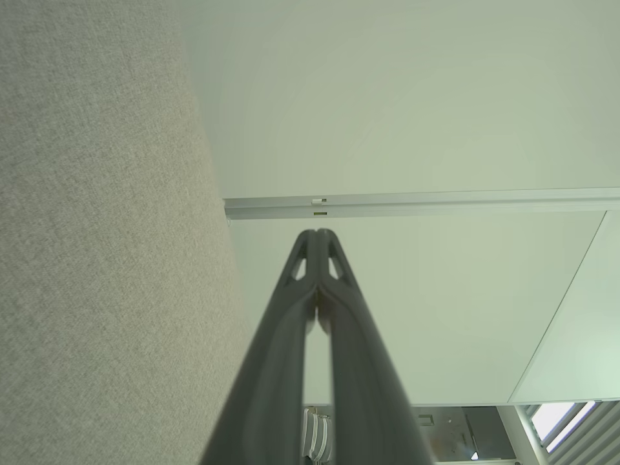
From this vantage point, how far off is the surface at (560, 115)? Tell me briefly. About 56.6cm from the camera.
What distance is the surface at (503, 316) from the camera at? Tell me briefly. Close to 88.1cm.
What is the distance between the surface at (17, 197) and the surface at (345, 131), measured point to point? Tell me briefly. 56.1cm
